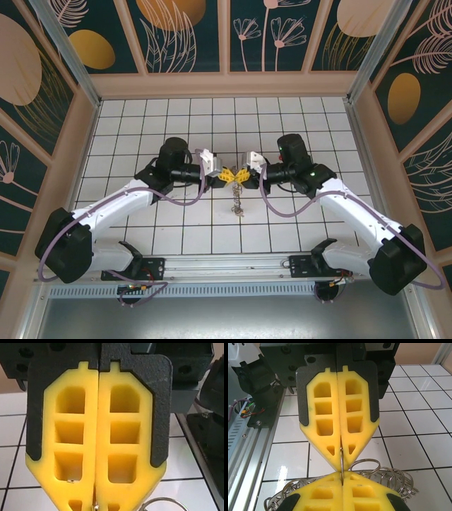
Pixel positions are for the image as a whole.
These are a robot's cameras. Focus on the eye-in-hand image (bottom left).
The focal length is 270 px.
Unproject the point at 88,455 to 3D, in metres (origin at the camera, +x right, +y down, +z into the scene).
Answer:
(-0.008, 0.010, 0.094)

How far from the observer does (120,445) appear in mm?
96

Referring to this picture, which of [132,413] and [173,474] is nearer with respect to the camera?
[132,413]

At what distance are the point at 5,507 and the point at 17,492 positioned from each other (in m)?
0.031

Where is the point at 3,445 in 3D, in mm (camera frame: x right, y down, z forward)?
(-197, 34, 473)

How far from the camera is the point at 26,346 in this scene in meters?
0.116

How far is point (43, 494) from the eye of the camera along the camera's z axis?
15.21 inches

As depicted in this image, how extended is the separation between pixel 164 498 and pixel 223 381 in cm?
17.3

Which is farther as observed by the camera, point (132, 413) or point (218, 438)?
point (218, 438)

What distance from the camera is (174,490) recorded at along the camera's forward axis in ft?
1.294

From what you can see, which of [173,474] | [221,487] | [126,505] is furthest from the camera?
[173,474]

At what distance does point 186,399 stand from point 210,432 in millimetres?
305

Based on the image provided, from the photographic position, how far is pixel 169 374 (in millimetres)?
100

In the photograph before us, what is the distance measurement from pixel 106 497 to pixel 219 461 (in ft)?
1.242

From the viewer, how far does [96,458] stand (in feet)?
0.312

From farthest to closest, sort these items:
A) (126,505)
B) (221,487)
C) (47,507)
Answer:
(221,487), (47,507), (126,505)

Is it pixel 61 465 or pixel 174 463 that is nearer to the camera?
pixel 61 465

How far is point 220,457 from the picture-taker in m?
0.431

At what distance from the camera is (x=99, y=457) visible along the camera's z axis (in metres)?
0.095

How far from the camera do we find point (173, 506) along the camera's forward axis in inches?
14.62

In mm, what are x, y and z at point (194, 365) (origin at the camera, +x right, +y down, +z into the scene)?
(39, -29, 133)
